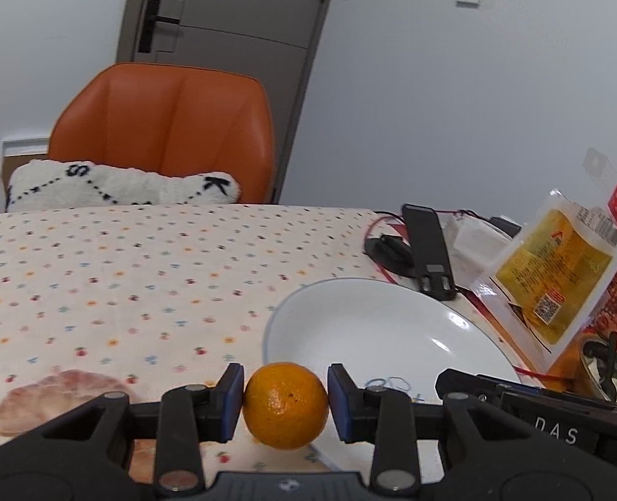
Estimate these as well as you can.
> Distance from camera: which is greater, the dotted tablecloth at (93,291) or the orange chair at (172,131)?
Probably the orange chair.
> Distance from camera: which is greater, the surface at (589,269) or the surface at (479,17)?
Probably the surface at (479,17).
> Distance from camera: which is greater, the white plate at (342,295) or the surface at (236,273)?
Probably the surface at (236,273).
> Distance from camera: which is greater, the surface at (463,227) or the surface at (290,115)?
Probably the surface at (290,115).
> Distance from camera: which is greater, the surface at (545,82) or the surface at (146,13)?
Probably the surface at (146,13).
> Please determine how far apart the dotted tablecloth at (93,291) and the orange chair at (172,131) are. Answer in centimeters.
Roughly 53.5 cm in a straight line.
